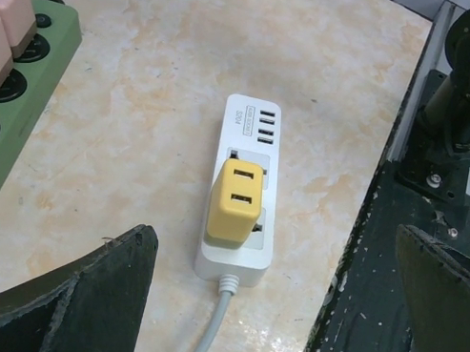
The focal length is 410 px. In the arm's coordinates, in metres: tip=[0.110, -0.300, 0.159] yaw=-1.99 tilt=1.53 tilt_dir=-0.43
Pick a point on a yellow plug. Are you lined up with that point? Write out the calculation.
Yellow plug: pixel (235, 205)
Going straight down, the gripper lands at: (216, 350)
Gap right in the image ≈ -0.005 m (as if seen from straight overhead; perspective puts the point's pixel right of the landing spot)
Gap up in the image ≈ 0.059 m
Image right, in the arm's axes = (cos(yaw), sin(yaw)) = (cos(-1.99), sin(-1.99)) = (-0.407, -0.913)
Image up, in the arm's axes = (-sin(yaw), cos(yaw)) = (0.913, -0.407)
Move = gap right × image right + gap up × image up = -0.005 × (-0.407, -0.913) + 0.059 × (0.913, -0.407) = (0.056, -0.019) m
Goal = tip + move = (0.110, -0.300) + (0.056, -0.019) = (0.166, -0.319) m
Length of the move = √(0.056² + (-0.019)²) = 0.059 m
Lined up (within 0.02 m)? 0.059 ≥ 0.02, so no
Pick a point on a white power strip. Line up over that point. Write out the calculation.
White power strip: pixel (252, 115)
Going straight down, the gripper lands at: (216, 350)
Gap right in the image ≈ 0.009 m
Gap up in the image ≈ 0.179 m
Image right, in the arm's axes = (cos(yaw), sin(yaw)) = (cos(-1.99), sin(-1.99)) = (-0.407, -0.913)
Image up, in the arm's axes = (-sin(yaw), cos(yaw)) = (0.913, -0.407)
Move = gap right × image right + gap up × image up = 0.009 × (-0.407, -0.913) + 0.179 × (0.913, -0.407) = (0.160, -0.081) m
Goal = tip + move = (0.110, -0.300) + (0.160, -0.081) = (0.270, -0.381) m
Length of the move = √(0.160² + (-0.081)²) = 0.179 m
Lined up before the move (within 0.02 m)? 0.179 ≥ 0.02, so no
